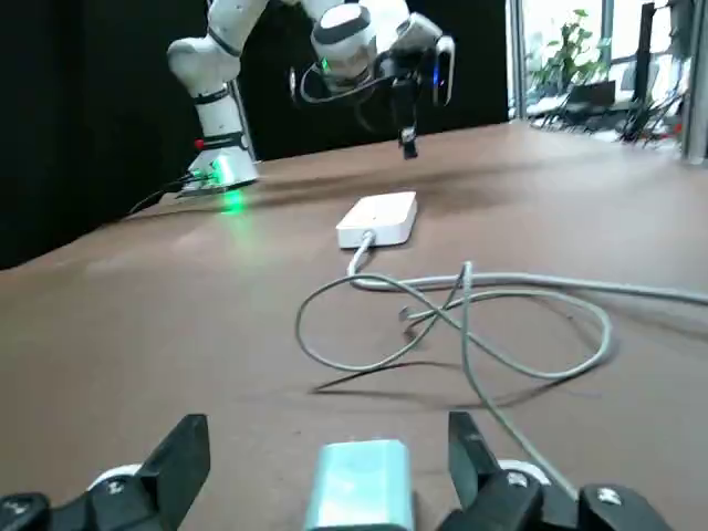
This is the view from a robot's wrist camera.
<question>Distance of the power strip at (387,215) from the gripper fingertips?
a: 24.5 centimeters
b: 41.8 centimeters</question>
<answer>b: 41.8 centimeters</answer>
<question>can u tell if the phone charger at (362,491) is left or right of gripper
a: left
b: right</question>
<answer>b: right</answer>
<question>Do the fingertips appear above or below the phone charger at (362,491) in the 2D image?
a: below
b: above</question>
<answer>b: above</answer>
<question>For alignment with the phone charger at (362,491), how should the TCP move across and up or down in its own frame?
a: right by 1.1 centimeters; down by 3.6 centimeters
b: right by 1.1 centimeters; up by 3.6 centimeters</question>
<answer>a: right by 1.1 centimeters; down by 3.6 centimeters</answer>
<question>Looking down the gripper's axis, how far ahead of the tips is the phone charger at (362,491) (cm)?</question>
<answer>1.0 centimeters</answer>
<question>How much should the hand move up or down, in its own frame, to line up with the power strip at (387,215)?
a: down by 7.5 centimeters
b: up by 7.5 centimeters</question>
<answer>b: up by 7.5 centimeters</answer>
